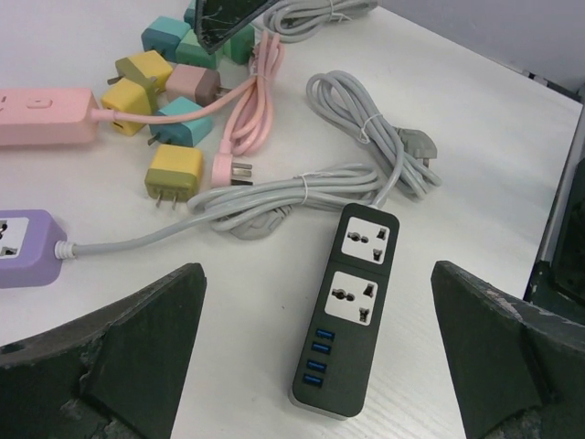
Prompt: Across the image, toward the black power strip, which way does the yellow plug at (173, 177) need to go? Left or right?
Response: right

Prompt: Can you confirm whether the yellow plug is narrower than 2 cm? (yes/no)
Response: no

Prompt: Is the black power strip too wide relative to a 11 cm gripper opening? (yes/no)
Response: no

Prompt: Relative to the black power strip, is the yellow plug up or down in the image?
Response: up

